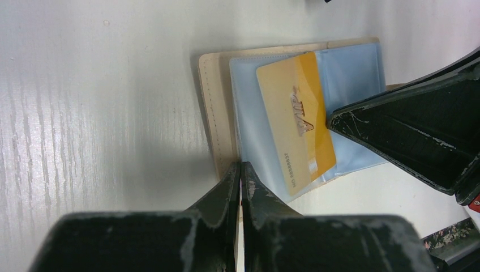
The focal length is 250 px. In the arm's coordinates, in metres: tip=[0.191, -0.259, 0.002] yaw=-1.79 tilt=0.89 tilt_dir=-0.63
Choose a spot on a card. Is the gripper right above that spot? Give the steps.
Card: pixel (288, 77)
Spot straight below the gripper: (238, 166)
Offset right in the picture: about 0.033 m
Offset up in the picture: about 0.055 m
Picture right, in the arm's axes = (cos(yaw), sin(yaw)) = (cos(-1.79), sin(-1.79)) = (-0.217, -0.976)
Picture up, in the arm's axes = (-sin(yaw), cos(yaw)) = (0.976, -0.217)
Move = offset right * picture right + offset up * picture up = 0.033 * (-0.217, -0.976) + 0.055 * (0.976, -0.217) = (0.047, -0.044) m
New position = tip + move = (0.191, -0.259) + (0.047, -0.044) = (0.238, -0.303) m
Length of the move = sqrt(0.047^2 + (-0.044)^2) = 0.064 m
Lined up (within 0.02 m)? 0.064 >= 0.02, so no
